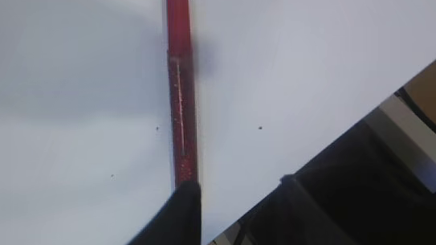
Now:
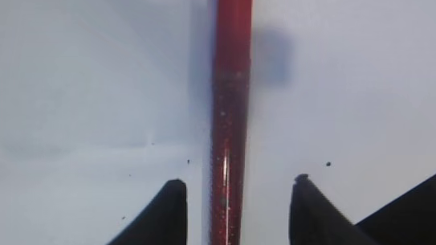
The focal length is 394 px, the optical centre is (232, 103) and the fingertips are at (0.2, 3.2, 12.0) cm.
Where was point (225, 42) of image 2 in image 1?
[173, 37]
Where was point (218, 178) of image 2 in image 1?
[177, 134]
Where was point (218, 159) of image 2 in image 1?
[175, 120]
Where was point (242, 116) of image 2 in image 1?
[191, 88]
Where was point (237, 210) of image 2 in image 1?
[193, 158]
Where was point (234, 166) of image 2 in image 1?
[187, 123]
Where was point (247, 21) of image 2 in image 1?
[186, 23]
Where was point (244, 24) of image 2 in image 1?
[184, 25]
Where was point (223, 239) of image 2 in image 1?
[185, 182]
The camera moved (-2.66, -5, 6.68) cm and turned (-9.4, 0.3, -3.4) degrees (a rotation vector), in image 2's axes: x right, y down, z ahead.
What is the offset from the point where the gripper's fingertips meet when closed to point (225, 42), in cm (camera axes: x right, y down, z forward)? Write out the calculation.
Match in image 1: (173, 37)
Lens distortion: small
Without the rotation = (173, 37) rotated by (9.4, -0.3, 3.4) degrees = (174, -36)
Disparity in y = -36 − 42 = -78 px
Pixels from centre = -36 − 103 = -139 px
Depth = (focal length × move down − pixels from centre × move ahead) ÷ disparity = (394 × (-5) − (-139) × 6.68) ÷ (-78) = (-1970 − (-928.52)) ÷ (-78) = -1041.48 ÷ (-78) = 13.4 cm
Right of the camera = (x − centre x) × depth ÷ focal length = (225 − 232) × 13.4 ÷ 394 = -0.2 cm
Down from the camera = (y − centre y) × depth ÷ focal length = (42 − 103) × 13.4 ÷ 394 = -2.1 cm
From the fingertips = (right, down, depth) − fingertips = (-0.2, -2.1, 13.4) − (0.2, 3.2, 12.0) = (-0.4, -5.3, 1.4) cm
Between the fingers? no
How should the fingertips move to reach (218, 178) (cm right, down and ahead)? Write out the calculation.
Match in image 1: (177, 134)
Lens distortion: small
Without the rotation = (177, 134) rotated by (9.4, -0.3, 3.4) degrees = (175, 66)
Disparity in y = 66 − 178 = -112 px
Pixels from centre = 66 − 103 = -37 px
Depth = (focal length × move down − pixels from centre × move ahead) ÷ disparity = (394 × (-5) − (-37) × 6.68) ÷ (-112) = (-1970 − (-247.16)) ÷ (-112) = -1722.84 ÷ (-112) = 15.4 cm
Right of the camera = (x − centre x) × depth ÷ focal length = (218 − 232) × 15.4 ÷ 394 = -0.5 cm
Down from the camera = (y − centre y) × depth ÷ focal length = (178 − 103) × 15.4 ÷ 394 = 2.9 cm
From the fingertips = (right, down, depth) − fingertips = (-0.5, 2.9, 15.4) − (0.2, 3.2, 12.0) = (-0.7, -0.3, 3.4) cm
Between the fingers? no
